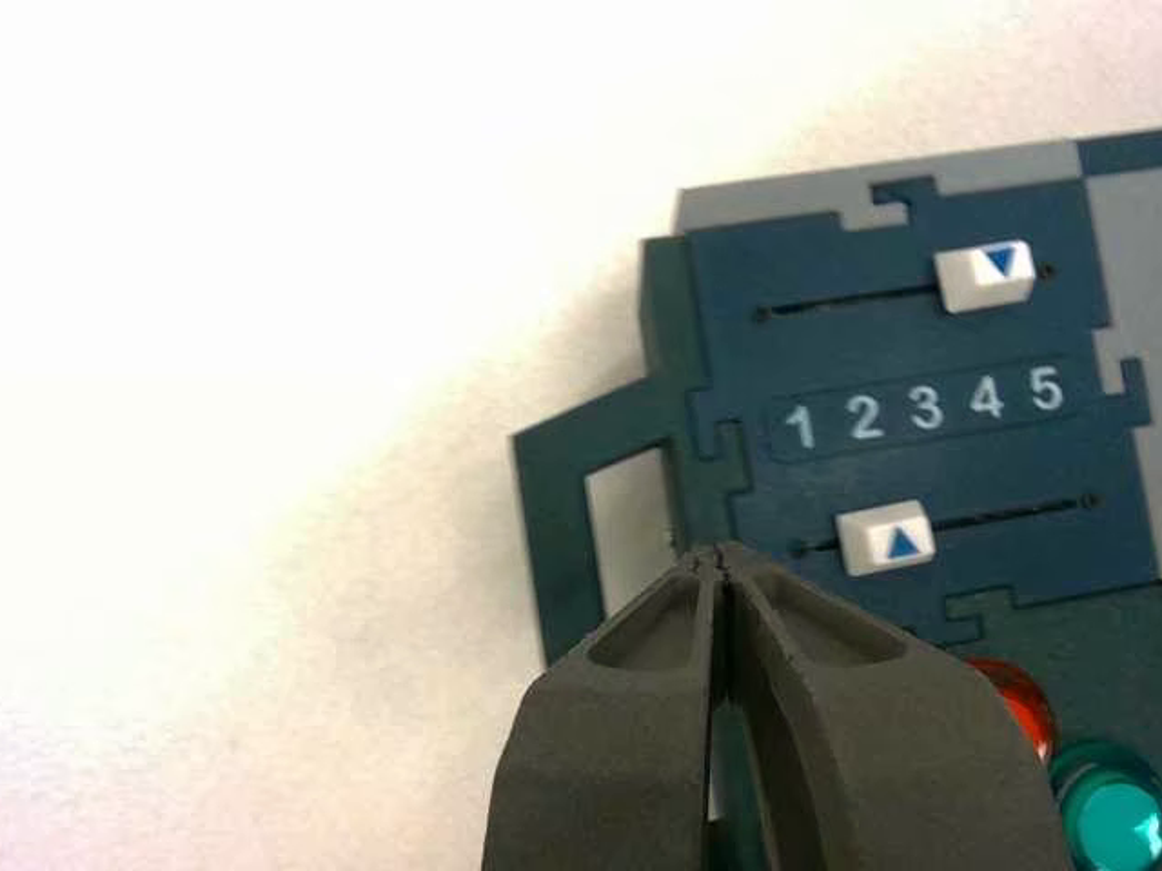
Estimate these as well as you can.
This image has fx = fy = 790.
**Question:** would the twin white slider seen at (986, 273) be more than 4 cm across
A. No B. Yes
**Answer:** A

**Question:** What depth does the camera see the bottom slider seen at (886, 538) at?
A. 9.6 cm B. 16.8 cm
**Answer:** B

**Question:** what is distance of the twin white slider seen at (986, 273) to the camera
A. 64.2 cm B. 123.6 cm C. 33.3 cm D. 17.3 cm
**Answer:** D

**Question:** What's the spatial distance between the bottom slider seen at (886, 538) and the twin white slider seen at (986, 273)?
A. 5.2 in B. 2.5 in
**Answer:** B

